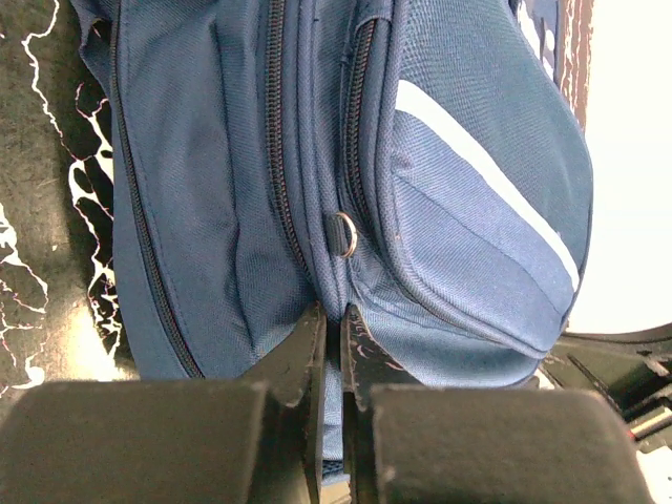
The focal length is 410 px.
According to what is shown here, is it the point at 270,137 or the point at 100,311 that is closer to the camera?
the point at 270,137

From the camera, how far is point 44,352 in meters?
0.21

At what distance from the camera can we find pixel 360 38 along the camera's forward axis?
4.49 inches

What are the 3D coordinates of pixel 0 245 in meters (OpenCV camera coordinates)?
(-0.165, -0.005, 0.198)

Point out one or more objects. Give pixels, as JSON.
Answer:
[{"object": "small metal ring", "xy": [345, 234]}]

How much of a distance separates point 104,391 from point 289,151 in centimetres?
9.5

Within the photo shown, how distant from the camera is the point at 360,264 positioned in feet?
0.42

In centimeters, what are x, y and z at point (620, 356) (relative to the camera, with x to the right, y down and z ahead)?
(19.9, 7.1, 28.6)

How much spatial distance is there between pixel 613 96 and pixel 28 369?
0.88 metres

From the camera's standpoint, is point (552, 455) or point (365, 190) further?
point (365, 190)

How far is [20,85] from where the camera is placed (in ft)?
0.65

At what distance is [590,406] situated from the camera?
0.108 ft

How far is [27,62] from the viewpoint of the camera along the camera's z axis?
0.20 meters

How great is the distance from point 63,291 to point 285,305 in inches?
6.10

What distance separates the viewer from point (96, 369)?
23.1cm

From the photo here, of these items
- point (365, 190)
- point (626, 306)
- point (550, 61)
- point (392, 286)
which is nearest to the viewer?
point (365, 190)

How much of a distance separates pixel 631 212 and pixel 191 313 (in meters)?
0.78

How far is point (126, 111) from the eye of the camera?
15.1 centimetres
